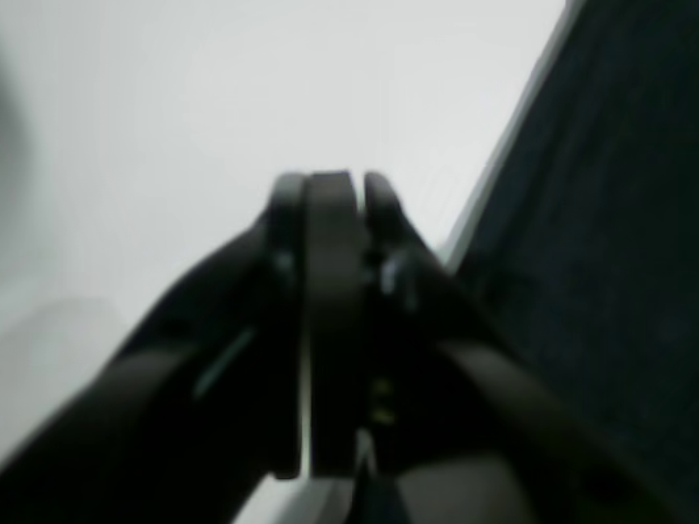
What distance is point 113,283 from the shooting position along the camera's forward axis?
0.709 feet

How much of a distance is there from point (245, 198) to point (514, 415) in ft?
0.53

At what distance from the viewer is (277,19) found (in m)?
0.23

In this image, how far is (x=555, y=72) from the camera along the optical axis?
239mm

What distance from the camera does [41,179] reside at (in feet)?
0.72

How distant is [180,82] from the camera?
22.9cm

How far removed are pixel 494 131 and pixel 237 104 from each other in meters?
0.08

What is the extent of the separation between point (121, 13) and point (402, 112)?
0.10 meters

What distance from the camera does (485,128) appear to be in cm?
23.3

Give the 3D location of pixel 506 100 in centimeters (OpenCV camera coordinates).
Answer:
(5.2, -5.4, 23.6)

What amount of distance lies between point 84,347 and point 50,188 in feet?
0.17

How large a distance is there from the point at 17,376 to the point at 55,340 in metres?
0.01

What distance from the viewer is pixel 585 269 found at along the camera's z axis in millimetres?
230

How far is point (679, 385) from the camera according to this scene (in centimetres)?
22.8

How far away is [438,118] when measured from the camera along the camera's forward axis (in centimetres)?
23.3

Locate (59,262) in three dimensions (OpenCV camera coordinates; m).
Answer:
(-0.089, 0.000, 0.216)

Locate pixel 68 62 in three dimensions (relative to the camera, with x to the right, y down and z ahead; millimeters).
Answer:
(-91, -65, 226)

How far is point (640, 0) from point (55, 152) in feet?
0.67
